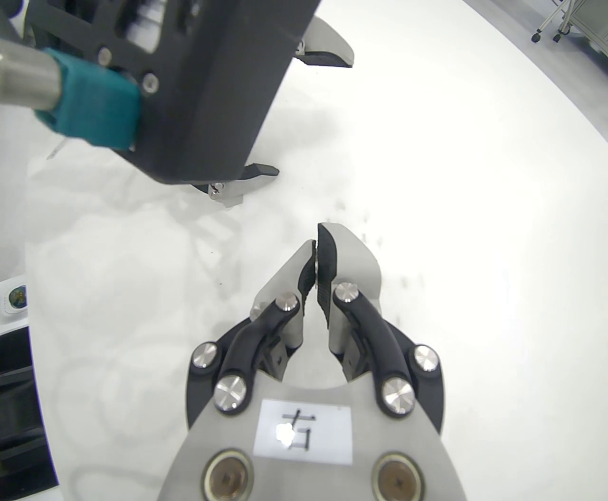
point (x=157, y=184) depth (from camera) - 185 millimetres
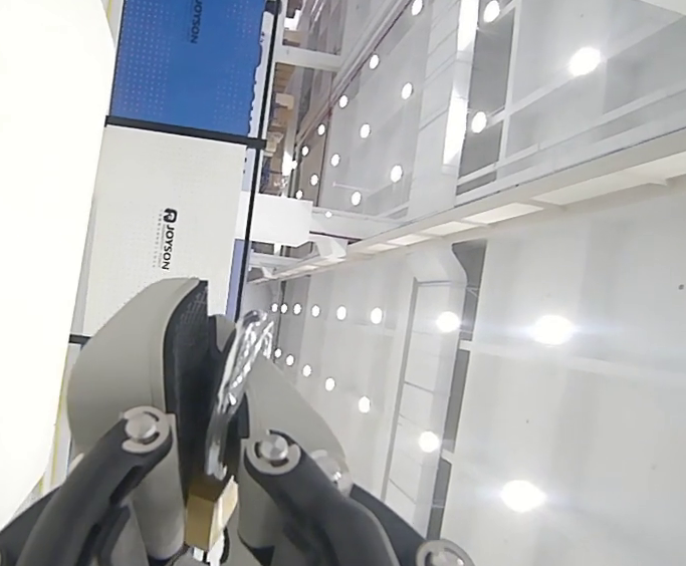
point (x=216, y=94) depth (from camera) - 3087 millimetres
